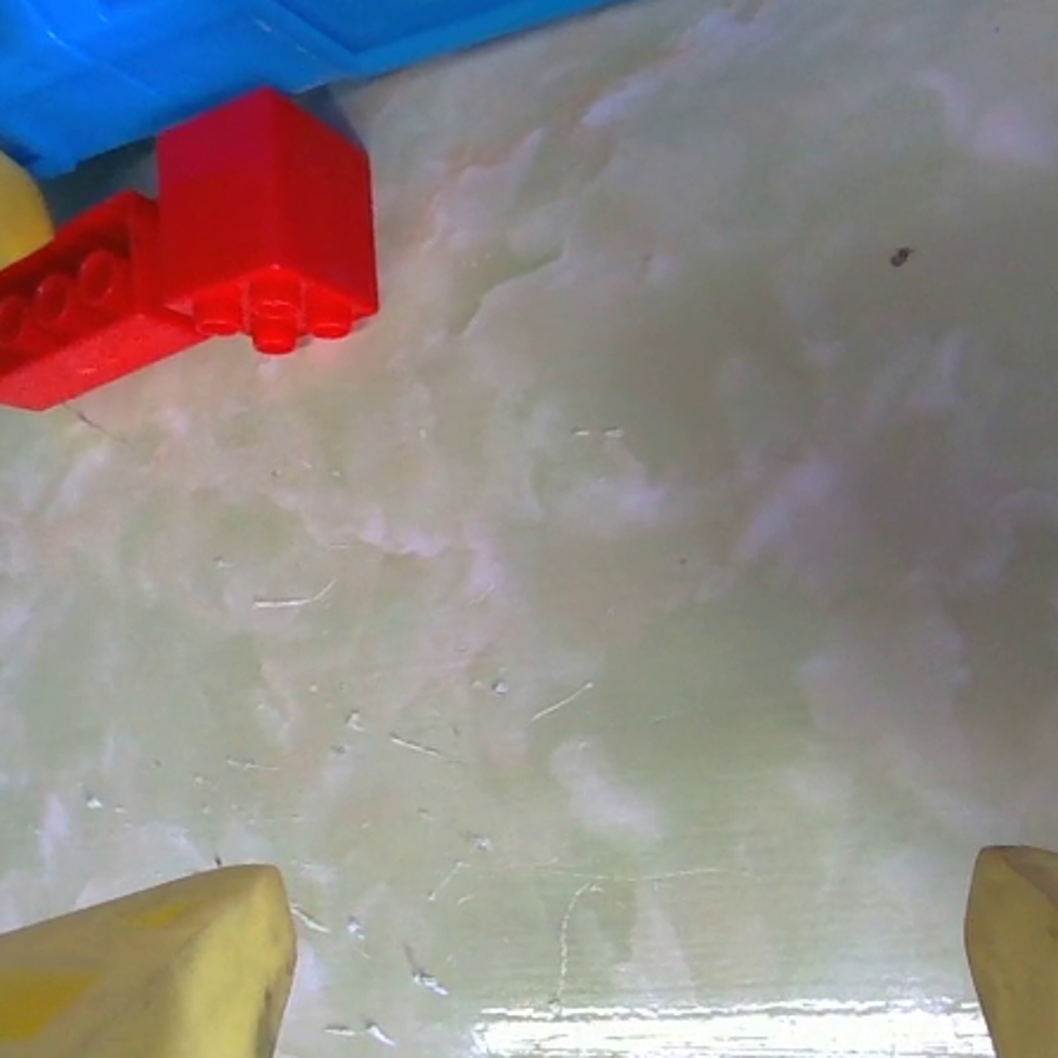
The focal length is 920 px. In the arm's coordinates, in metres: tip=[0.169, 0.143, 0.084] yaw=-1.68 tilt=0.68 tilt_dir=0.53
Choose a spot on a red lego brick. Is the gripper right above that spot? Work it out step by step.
Red lego brick: at (265, 192)
Going straight down, the gripper lands at: (813, 784)
Gap right in the image ≈ -0.094 m
Gap up in the image ≈ 0.114 m
Image right, in the arm's axes = (cos(yaw), sin(yaw)) = (cos(-1.68), sin(-1.68)) = (-0.109, -0.994)
Image up, in the arm's axes = (-sin(yaw), cos(yaw)) = (0.994, -0.109)
Move = gap right · image right + gap up · image up = -0.094 · (-0.109, -0.994) + 0.114 · (0.994, -0.109) = (0.124, 0.081) m
Goal = tip + move = (0.169, 0.143) + (0.124, 0.081) = (0.293, 0.224) m
Distance to move = √(0.124² + 0.081²) = 0.148 m
Lined up (within 0.02 m)? 0.148 ≥ 0.02, so no
